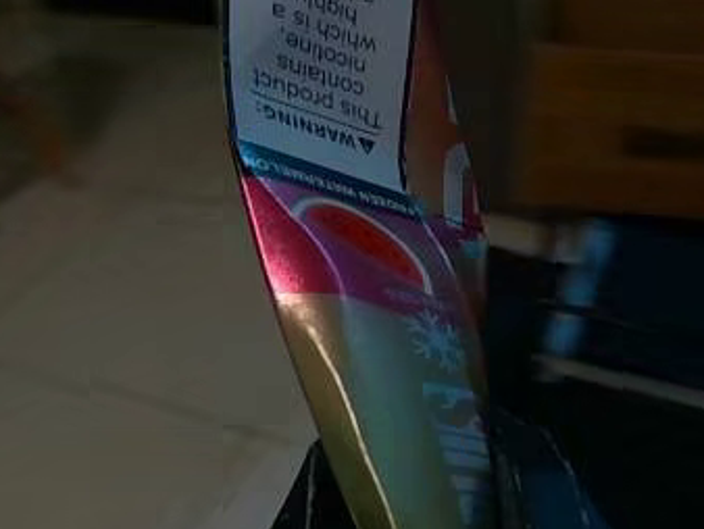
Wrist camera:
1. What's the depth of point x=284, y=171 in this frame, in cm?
9.5
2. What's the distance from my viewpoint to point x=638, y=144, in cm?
80.5
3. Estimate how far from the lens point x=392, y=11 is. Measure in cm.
11.0
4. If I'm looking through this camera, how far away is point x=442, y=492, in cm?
7.2
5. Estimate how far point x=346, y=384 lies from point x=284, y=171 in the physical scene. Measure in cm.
3.1
